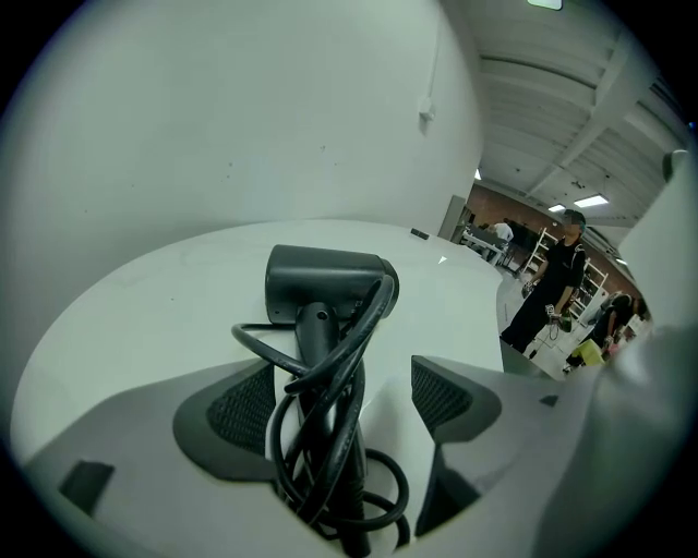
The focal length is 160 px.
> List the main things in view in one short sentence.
There is a hair dryer with a cord, a white table, a white wall, gripper fingers, several people, shelves and ceiling lights.
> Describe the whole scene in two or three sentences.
A black hair dryer with its cord wrapped around the handle is on a white table, between the two fingers of a gripper. A plain white wall rises behind the table. To the right, the view opens into a large room with people, shelves and ceiling lights.
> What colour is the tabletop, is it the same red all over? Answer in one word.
White
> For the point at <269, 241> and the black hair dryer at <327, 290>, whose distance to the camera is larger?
The point at <269, 241>.
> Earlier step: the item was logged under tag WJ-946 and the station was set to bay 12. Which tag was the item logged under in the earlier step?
The item was logged under tag WJ-946.
